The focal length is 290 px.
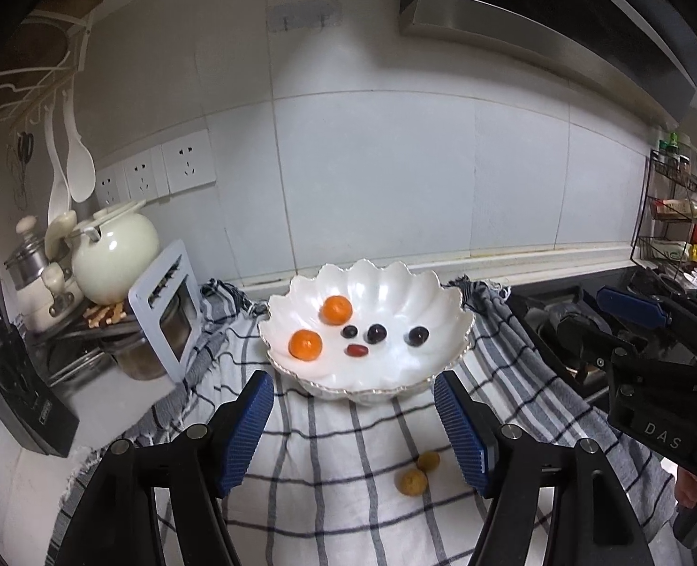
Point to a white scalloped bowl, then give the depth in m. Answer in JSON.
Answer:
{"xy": [404, 290], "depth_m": 0.473}

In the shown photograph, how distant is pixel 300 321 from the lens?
1.409 feet

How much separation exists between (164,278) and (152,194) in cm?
15.4

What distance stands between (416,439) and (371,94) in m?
0.474

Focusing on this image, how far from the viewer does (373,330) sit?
1.304 ft

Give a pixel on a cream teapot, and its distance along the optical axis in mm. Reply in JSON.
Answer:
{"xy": [116, 257], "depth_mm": 293}

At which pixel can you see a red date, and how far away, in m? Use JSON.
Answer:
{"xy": [357, 350], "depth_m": 0.378}

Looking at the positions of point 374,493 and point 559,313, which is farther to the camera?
point 559,313

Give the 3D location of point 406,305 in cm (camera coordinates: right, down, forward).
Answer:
(9.5, 3.6, 46.3)

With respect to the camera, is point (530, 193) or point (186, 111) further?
point (530, 193)

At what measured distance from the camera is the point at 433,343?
38.6 centimetres

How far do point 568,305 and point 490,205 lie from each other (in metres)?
0.238

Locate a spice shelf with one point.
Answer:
(676, 215)

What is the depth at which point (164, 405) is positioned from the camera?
0.984 feet

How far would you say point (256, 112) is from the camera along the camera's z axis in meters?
0.366

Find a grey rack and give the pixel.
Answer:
[165, 310]

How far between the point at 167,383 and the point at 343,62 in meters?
0.559

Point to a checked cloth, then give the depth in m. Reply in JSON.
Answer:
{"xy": [338, 505], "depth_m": 0.213}

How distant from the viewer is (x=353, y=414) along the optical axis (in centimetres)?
31.0

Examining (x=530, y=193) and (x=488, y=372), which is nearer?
(x=488, y=372)

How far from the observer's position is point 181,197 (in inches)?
16.14

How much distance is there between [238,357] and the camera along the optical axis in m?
0.406

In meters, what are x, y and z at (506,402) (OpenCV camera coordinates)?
(0.194, 0.144, 0.292)
